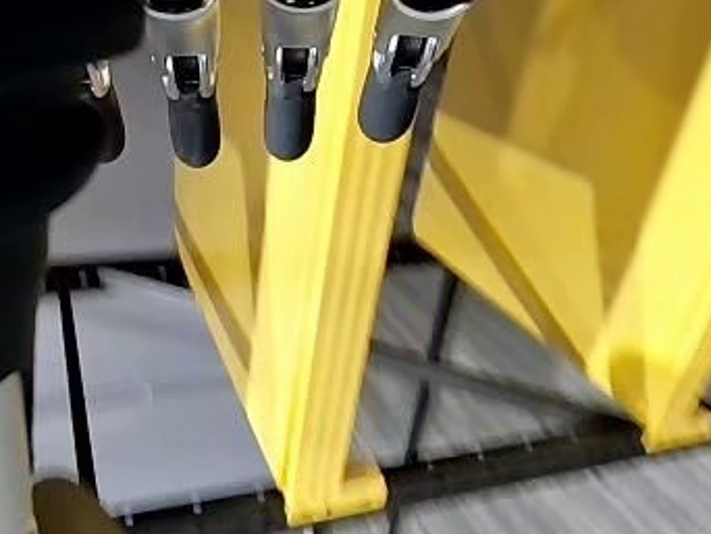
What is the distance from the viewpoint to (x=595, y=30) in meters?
0.596

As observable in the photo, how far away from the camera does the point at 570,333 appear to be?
2.086 feet

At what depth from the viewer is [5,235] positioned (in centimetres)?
5.8

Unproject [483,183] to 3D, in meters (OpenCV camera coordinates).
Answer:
(0.137, -0.091, 0.742)

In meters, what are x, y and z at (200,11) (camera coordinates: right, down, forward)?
(-0.032, -0.053, 0.132)

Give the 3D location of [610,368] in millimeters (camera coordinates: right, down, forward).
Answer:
(214, 87, 598)

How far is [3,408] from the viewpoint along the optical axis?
71 millimetres

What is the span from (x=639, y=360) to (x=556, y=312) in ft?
0.321

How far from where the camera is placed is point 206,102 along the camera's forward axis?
16.3 centimetres

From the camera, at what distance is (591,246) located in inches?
24.10

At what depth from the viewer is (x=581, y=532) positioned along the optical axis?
0.894 meters

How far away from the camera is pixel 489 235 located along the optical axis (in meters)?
0.735

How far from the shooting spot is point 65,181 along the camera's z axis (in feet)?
0.199
